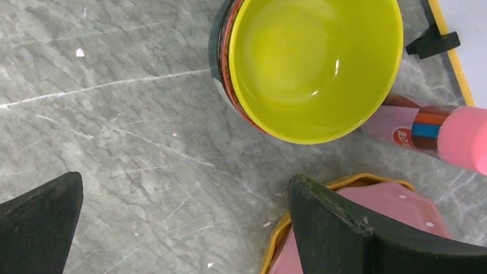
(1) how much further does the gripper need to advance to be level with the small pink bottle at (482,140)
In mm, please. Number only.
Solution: 58
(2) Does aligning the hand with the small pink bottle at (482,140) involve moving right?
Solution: Yes
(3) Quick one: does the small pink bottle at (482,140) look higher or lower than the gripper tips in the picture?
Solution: Higher
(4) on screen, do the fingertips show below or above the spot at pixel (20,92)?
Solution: Below
